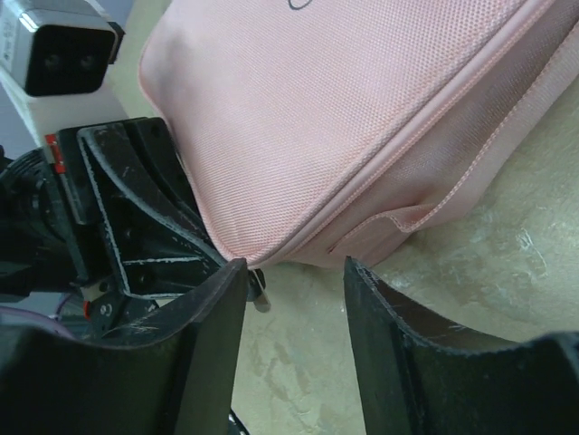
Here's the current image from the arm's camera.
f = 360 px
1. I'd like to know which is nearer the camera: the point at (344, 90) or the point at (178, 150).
The point at (344, 90).
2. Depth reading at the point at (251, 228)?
16.7 cm.
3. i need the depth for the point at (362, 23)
14.9 cm.
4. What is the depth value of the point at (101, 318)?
40.5 cm.
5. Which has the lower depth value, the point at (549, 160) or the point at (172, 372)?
The point at (172, 372).
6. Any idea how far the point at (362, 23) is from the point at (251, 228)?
10.1 cm.
